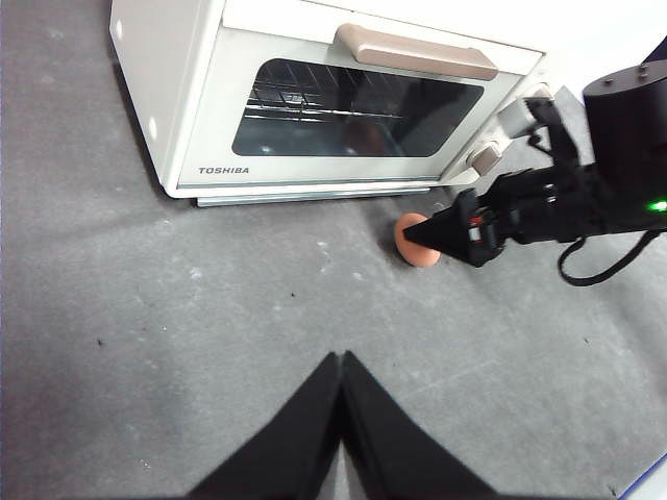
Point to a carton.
can't see any carton

